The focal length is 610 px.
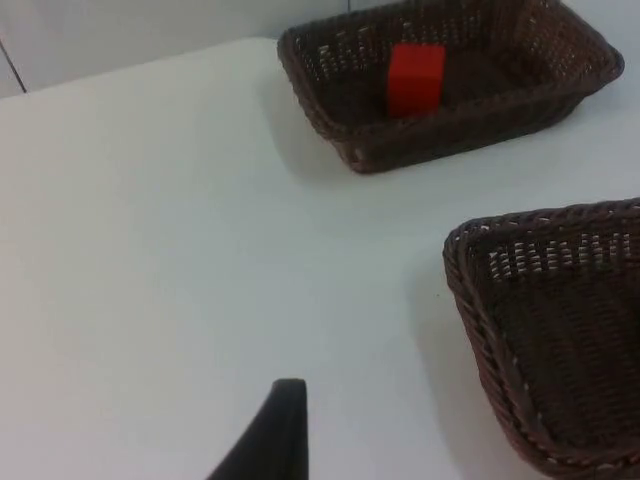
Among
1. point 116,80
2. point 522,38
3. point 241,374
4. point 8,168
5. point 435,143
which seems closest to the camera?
point 241,374

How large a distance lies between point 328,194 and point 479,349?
23.6cm

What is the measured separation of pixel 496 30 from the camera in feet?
2.21

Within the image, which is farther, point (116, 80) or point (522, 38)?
point (116, 80)

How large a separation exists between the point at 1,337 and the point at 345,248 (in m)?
0.28

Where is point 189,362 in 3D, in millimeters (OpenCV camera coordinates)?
(-100, 83, 459)

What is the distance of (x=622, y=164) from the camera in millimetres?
567

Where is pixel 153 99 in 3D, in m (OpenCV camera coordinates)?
(-0.187, -0.167, 0.680)

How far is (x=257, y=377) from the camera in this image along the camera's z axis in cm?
44.7

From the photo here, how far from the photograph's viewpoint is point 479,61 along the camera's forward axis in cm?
66.1

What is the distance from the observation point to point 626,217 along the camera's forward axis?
455 millimetres

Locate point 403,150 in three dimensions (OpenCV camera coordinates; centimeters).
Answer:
(7.2, -9.1, 55.4)

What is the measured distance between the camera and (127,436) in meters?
0.42

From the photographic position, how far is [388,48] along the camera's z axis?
65.3 cm

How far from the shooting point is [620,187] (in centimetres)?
54.8

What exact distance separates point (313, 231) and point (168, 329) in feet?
0.49

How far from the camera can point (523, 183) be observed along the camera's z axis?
0.56 m

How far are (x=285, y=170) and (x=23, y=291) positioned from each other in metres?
0.25

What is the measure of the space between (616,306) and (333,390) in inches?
8.58

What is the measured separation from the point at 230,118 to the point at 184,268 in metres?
0.20

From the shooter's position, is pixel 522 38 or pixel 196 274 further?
pixel 522 38

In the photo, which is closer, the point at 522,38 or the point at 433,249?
the point at 433,249

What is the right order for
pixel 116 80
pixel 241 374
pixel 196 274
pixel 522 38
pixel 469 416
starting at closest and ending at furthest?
pixel 469 416, pixel 241 374, pixel 196 274, pixel 522 38, pixel 116 80
